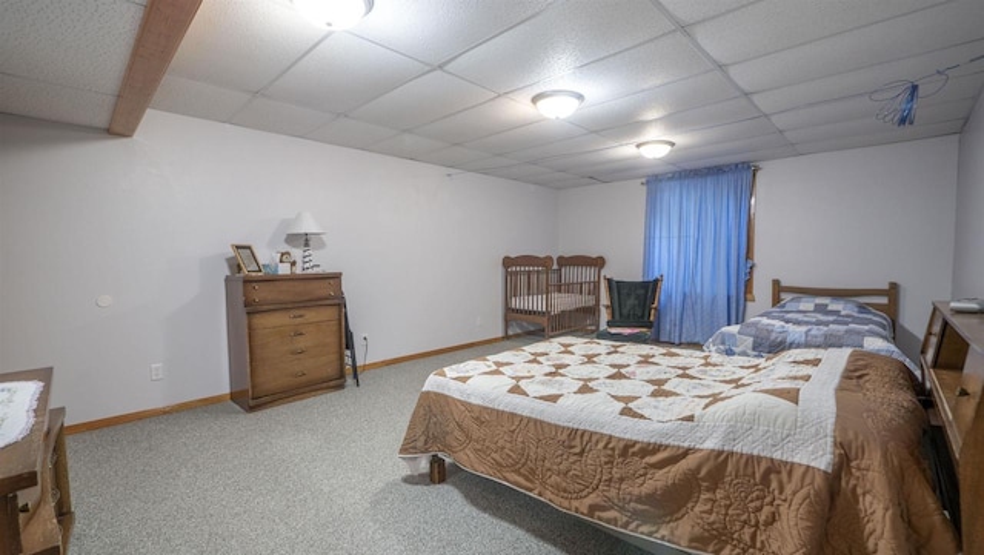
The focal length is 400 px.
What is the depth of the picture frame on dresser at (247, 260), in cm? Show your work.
Edge pixels: (232, 245), (263, 272)
Real size ≈ 33.7 cm
Size in pixels = √((263 − 232)² + (272 − 245)²) = 41 px
Distance = focal length × real size / size in pixels = 400 × 33.7 / 41 = 328.8 cm
